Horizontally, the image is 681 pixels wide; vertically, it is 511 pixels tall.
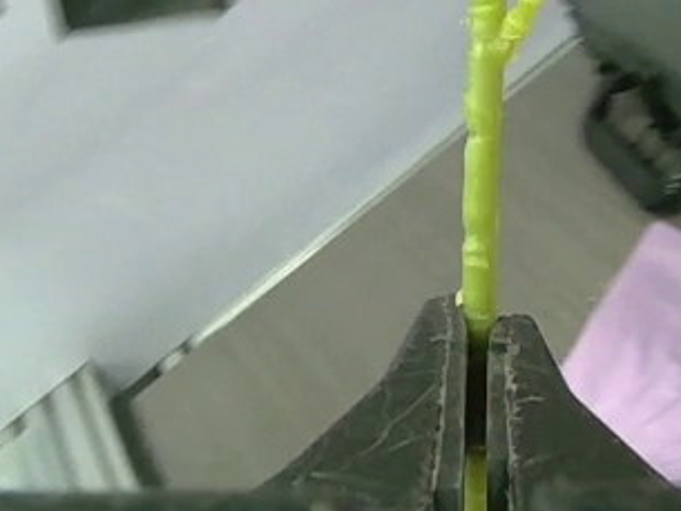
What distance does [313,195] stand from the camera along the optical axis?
90.9 cm

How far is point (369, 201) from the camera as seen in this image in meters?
0.875

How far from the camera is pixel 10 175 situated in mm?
792

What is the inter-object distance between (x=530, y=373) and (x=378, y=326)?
2.076 feet

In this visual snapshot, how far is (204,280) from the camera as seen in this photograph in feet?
2.978

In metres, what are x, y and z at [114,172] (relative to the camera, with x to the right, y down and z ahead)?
(-0.179, -0.068, 0.824)

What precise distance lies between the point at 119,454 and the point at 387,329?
238 millimetres

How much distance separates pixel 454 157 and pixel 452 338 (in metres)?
0.716

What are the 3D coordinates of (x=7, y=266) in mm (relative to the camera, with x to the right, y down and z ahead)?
(-262, 8, 830)

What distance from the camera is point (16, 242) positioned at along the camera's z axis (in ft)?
2.695

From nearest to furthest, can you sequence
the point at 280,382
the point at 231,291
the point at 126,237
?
the point at 280,382 < the point at 126,237 < the point at 231,291

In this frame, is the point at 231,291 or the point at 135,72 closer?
the point at 135,72

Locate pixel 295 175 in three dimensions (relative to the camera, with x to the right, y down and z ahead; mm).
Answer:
(-37, -73, 890)

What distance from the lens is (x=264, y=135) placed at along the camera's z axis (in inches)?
33.83

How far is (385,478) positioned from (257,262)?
33.10 inches

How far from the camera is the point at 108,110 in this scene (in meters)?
0.795

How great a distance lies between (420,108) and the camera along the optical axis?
909mm

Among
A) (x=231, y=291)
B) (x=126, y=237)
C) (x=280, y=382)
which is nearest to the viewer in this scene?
(x=280, y=382)

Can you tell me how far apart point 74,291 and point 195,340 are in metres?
0.107

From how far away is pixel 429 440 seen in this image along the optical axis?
3.62 inches

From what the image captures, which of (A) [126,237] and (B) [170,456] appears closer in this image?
(B) [170,456]

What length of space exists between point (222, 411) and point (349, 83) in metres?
0.305

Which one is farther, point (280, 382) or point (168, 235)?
point (168, 235)
